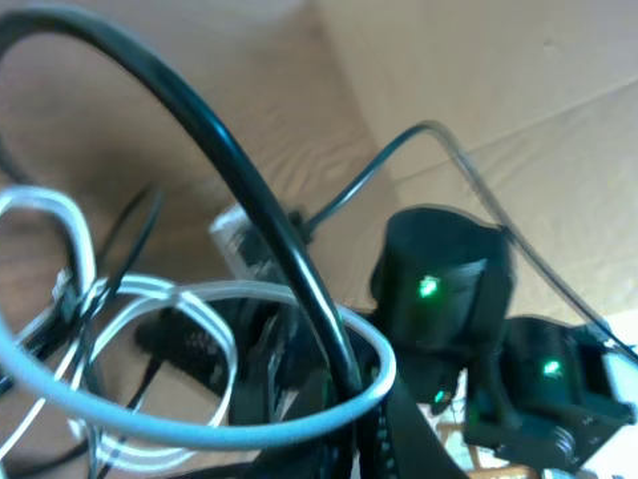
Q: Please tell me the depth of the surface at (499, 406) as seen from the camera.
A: roughly 23.0 centimetres
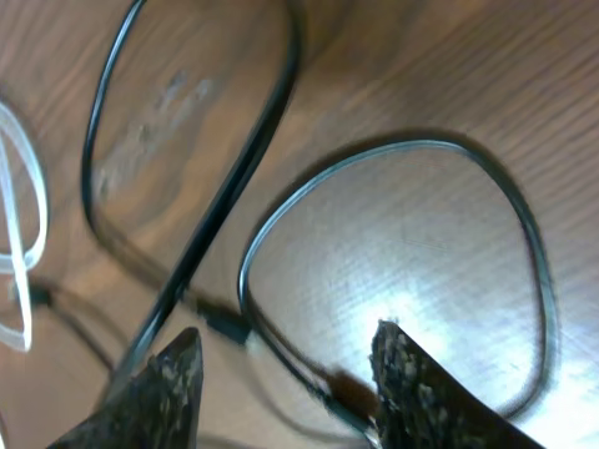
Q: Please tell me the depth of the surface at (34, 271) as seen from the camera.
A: roughly 22.3 centimetres
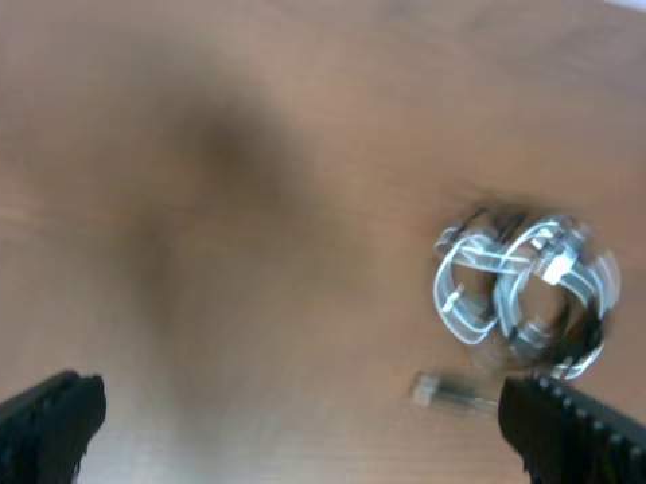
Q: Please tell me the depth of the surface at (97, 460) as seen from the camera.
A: roughly 25.3 centimetres
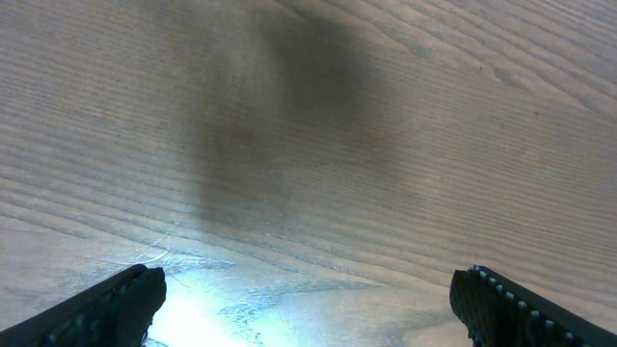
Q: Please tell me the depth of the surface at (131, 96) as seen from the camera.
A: roughly 20.3 centimetres
